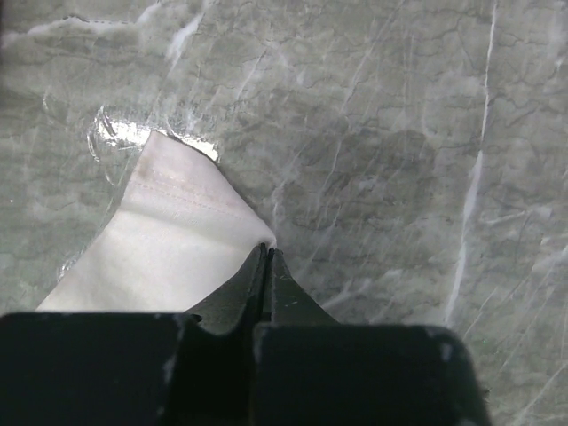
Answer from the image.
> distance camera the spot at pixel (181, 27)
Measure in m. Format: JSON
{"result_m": 0.138}
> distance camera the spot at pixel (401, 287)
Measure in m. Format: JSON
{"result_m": 0.164}
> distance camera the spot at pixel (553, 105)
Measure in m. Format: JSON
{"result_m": 0.158}
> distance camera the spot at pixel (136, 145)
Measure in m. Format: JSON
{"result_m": 0.144}
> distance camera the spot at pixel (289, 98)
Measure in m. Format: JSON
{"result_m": 0.147}
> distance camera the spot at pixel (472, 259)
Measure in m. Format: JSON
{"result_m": 0.166}
